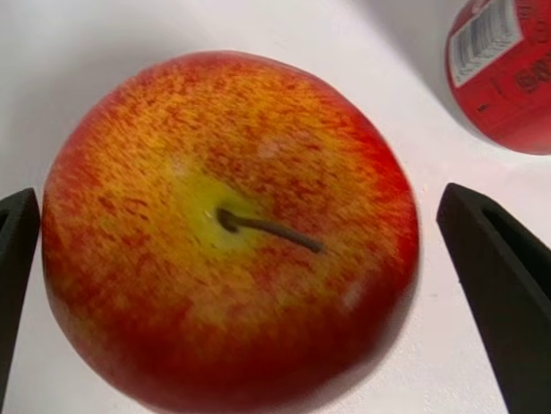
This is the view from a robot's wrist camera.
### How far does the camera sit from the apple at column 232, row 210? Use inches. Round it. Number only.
4

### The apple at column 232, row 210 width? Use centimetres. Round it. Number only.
7

